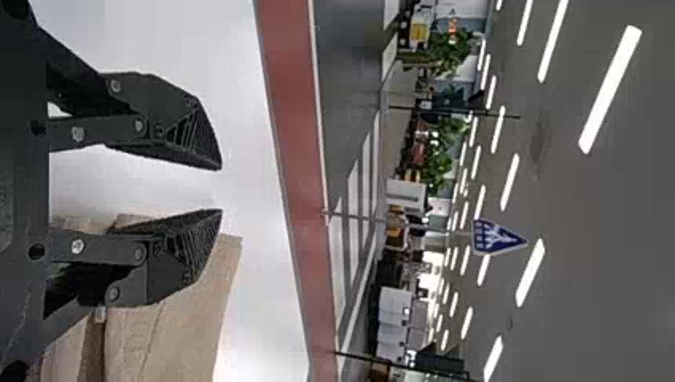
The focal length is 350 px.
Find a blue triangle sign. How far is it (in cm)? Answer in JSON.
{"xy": [499, 237], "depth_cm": 320.5}
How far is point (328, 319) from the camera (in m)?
4.80
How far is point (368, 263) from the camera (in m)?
7.60
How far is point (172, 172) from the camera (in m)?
0.33
